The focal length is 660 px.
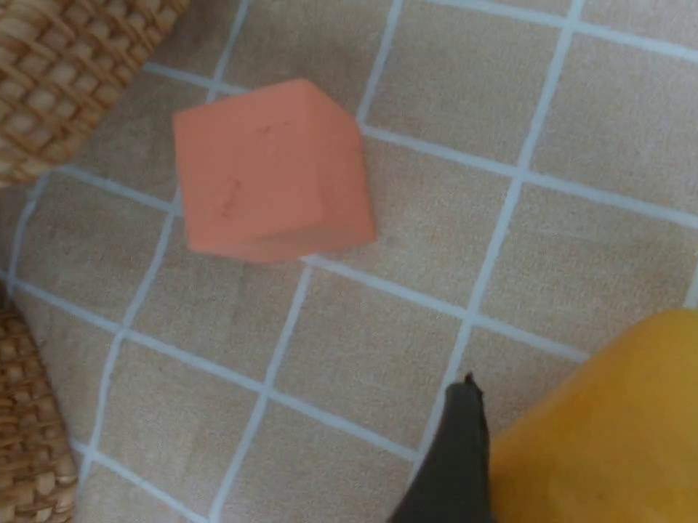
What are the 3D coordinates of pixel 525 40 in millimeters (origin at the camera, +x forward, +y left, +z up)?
(174, -47, 59)

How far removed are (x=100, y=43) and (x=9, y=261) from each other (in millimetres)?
109

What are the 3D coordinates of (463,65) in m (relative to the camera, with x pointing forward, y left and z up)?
(0.180, -0.031, 0.054)

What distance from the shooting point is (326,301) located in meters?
0.188

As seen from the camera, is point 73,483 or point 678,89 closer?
point 678,89

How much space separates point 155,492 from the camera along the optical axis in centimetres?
20.1

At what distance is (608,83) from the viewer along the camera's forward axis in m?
0.165

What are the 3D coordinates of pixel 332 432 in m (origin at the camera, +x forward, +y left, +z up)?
(0.183, 0.004, -0.047)

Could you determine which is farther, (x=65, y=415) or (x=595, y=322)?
(x=65, y=415)

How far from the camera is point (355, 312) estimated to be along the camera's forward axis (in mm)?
184

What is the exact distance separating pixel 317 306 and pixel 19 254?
0.359ft

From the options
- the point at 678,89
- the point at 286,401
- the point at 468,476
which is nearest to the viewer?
the point at 468,476

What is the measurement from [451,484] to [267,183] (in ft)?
0.308

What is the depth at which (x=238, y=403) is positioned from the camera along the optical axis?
7.66 inches

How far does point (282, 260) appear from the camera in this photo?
0.191 meters

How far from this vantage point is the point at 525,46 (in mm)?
174

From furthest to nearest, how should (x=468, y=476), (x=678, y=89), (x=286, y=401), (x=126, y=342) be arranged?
(x=126, y=342) > (x=286, y=401) > (x=678, y=89) > (x=468, y=476)

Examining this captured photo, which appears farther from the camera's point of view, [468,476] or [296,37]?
[296,37]

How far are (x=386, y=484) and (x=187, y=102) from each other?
13.1cm

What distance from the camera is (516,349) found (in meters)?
0.166

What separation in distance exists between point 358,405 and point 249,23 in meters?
0.121

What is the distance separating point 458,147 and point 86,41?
9.2 centimetres

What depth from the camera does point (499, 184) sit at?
0.173 metres
